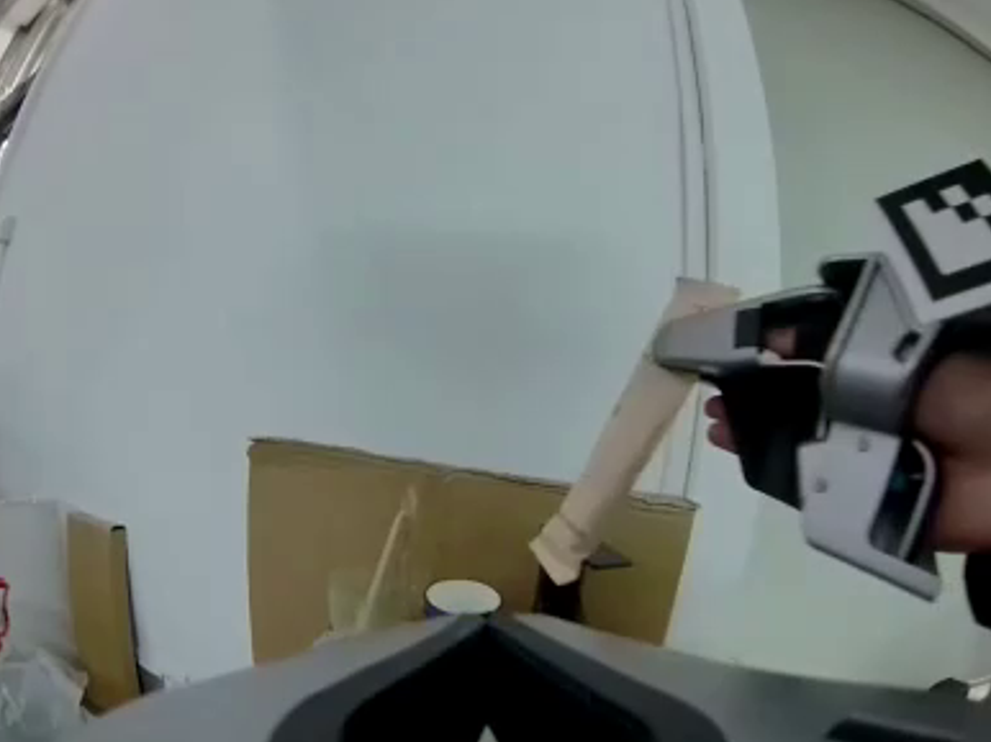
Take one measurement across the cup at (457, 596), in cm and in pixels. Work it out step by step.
Real size ≈ 7.4 cm
Edges: (424, 596), (499, 596)
Size in pixels = 499 - 424 = 75 px
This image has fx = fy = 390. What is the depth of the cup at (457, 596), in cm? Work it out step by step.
Depth = focal length · real size / size in pixels = 390 · 7.4 / 75 = 38.5 cm
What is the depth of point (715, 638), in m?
0.44
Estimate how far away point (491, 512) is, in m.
0.46
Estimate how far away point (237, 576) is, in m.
0.55
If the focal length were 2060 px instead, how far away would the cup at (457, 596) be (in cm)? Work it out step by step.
Depth = focal length · real size / size in pixels = 2060 · 7.4 / 75 = 203.3 cm
